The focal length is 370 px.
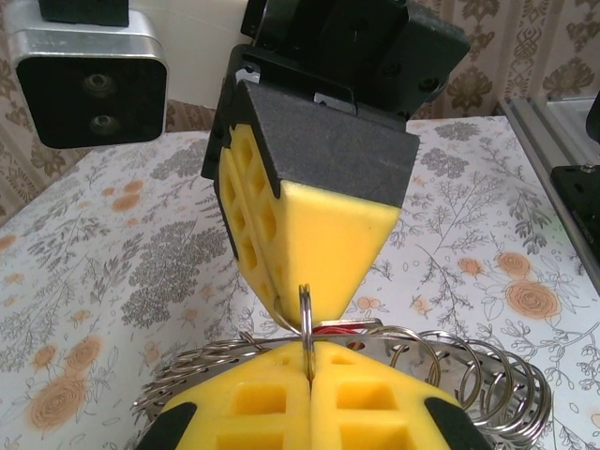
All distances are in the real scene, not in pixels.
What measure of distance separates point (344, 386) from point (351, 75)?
0.099 meters

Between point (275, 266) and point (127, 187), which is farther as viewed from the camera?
point (127, 187)

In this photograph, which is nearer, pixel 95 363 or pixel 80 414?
pixel 80 414

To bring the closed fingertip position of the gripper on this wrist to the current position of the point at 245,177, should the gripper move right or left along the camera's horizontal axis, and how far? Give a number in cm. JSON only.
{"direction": "left", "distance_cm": 2.0}

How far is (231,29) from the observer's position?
12.6 centimetres

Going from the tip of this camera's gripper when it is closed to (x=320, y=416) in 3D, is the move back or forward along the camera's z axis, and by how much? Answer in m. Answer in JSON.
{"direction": "back", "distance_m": 0.034}

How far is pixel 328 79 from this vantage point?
124mm

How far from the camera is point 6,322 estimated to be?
14.59 inches

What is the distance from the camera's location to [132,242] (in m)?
0.442

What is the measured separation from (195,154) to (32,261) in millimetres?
271

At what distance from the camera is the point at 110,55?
10.6 centimetres

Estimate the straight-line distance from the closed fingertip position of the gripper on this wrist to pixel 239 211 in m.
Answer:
0.054

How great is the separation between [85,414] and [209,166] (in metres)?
0.250

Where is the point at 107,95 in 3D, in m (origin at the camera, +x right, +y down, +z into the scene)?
(-0.063, -0.042, 0.117)

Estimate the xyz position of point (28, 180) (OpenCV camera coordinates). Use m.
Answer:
(-0.451, -0.074, 0.593)

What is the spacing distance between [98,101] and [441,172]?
16.48 inches

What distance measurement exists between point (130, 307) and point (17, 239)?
0.250m

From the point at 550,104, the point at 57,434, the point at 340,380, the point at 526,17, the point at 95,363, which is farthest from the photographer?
the point at 550,104

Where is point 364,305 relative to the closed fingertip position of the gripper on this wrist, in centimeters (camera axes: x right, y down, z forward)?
(5.2, 3.6, 23.1)

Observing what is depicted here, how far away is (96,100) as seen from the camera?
11.7cm

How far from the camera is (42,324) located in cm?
36.1

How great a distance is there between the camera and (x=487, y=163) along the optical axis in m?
0.461

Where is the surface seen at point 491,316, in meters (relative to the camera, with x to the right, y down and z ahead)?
(0.155, 0.075, 0.298)

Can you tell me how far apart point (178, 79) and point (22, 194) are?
601 millimetres

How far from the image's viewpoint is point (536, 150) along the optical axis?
465 millimetres

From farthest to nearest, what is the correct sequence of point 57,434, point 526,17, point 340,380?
point 526,17 → point 57,434 → point 340,380

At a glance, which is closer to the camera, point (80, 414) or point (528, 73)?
point (80, 414)
